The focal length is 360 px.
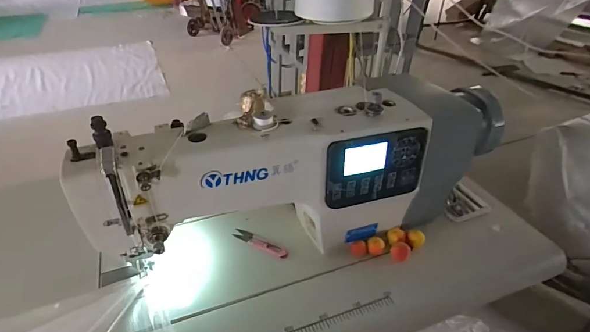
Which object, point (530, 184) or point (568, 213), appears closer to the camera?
point (568, 213)

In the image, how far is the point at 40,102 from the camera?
2297 millimetres

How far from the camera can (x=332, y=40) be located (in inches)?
43.09

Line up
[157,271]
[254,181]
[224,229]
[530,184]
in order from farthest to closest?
[530,184], [224,229], [157,271], [254,181]

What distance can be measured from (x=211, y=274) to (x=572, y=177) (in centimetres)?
142.9

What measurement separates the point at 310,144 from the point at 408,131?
137mm

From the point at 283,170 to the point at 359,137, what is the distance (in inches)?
4.14

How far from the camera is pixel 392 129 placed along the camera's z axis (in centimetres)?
47.9

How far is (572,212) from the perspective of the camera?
1.413 meters

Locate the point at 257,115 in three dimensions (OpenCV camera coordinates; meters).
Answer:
(-0.047, -0.064, 0.451)

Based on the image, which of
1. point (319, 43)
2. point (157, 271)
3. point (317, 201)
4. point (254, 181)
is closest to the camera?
point (254, 181)

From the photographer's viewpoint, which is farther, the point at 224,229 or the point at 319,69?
the point at 319,69

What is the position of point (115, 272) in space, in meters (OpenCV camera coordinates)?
(-0.272, 0.163, 0.532)

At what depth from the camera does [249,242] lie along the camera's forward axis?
1.919 feet

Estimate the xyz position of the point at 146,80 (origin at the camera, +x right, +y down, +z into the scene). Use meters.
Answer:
(-1.101, -0.633, 2.609)

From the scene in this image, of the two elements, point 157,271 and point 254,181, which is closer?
point 254,181

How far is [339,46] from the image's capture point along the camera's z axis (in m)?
1.088

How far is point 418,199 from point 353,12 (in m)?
0.385

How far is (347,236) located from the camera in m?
0.566

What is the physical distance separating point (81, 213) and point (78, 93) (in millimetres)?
2462

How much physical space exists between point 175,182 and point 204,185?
34mm

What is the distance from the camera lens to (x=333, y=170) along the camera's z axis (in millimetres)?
470

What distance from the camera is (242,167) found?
0.433 metres
